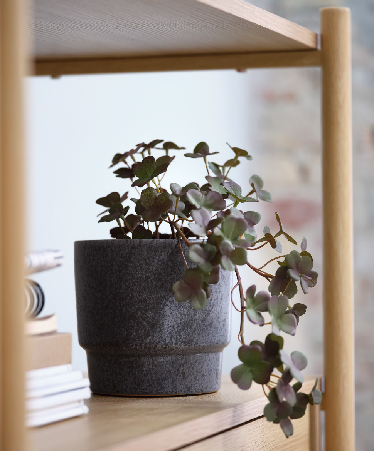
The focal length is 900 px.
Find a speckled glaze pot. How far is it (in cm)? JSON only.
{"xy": [147, 319], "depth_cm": 80.3}
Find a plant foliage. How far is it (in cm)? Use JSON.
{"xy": [227, 254], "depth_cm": 73.9}
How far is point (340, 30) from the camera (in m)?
0.929
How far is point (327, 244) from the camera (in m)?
0.930
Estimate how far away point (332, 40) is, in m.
0.927
